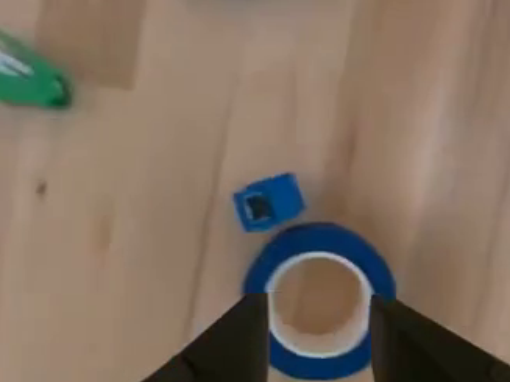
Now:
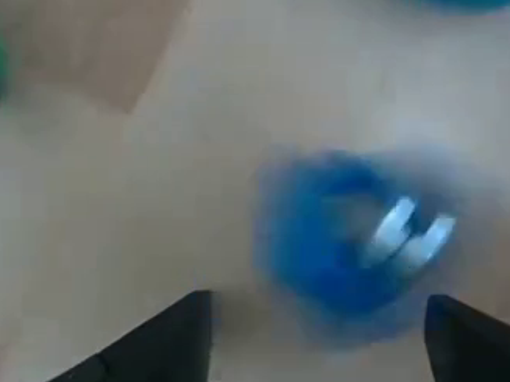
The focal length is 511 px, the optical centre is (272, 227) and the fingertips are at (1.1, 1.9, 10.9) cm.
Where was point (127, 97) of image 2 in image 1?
[127, 76]
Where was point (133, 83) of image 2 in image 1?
[128, 71]
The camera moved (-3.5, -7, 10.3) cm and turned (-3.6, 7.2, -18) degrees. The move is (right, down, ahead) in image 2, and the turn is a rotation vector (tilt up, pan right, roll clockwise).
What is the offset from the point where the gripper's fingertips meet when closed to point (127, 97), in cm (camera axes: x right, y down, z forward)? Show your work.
Match in image 1: (127, 76)
Lens distortion: small
Without the rotation = (127, 76) rotated by (3.6, -7.2, 18) degrees = (115, -16)
Disparity in y = -16 − 97 = -113 px
Pixels from centre = -16 − 227 = -243 px
Depth = (focal length × move down − pixels from centre × move ahead) ÷ disparity = (511 × (-7) − (-243) × 10.3) ÷ (-113) = (-3577 − (-2502.9)) ÷ (-113) = -1074.1 ÷ (-113) = 9.5 cm
Right of the camera = (x − centre x) × depth ÷ focal length = (127 − 272) × 9.5 ÷ 511 = -2.7 cm
Down from the camera = (y − centre y) × depth ÷ focal length = (97 − 227) × 9.5 ÷ 511 = -2.4 cm
From the fingertips = (right, down, depth) − fingertips = (-2.7, -2.4, 9.5) − (1.1, 1.9, 10.9) = (-3.8, -4.3, -1.4) cm
Would closing now pinch that exact spot? no
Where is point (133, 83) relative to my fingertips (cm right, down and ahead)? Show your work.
Match in image 1: (128, 71)
Lens distortion: small
Without the rotation = (128, 71) rotated by (3.6, -7.2, 18) degrees = (118, -21)
Disparity in y = -21 − 83 = -104 px
Pixels from centre = -21 − 227 = -248 px
Depth = (focal length × move down − pixels from centre × move ahead) ÷ disparity = (511 × (-7) − (-248) × 10.3) ÷ (-104) = (-3577 − (-2554.4)) ÷ (-104) = -1022.6 ÷ (-104) = 9.8 cm
Right of the camera = (x − centre x) × depth ÷ focal length = (133 − 272) × 9.8 ÷ 511 = -2.7 cm
Down from the camera = (y − centre y) × depth ÷ focal length = (83 − 227) × 9.8 ÷ 511 = -2.8 cm
From the fingertips = (right, down, depth) − fingertips = (-2.7, -2.8, 9.8) − (1.1, 1.9, 10.9) = (-3.8, -4.7, -1.1) cm
Would closing now pinch that exact spot? no
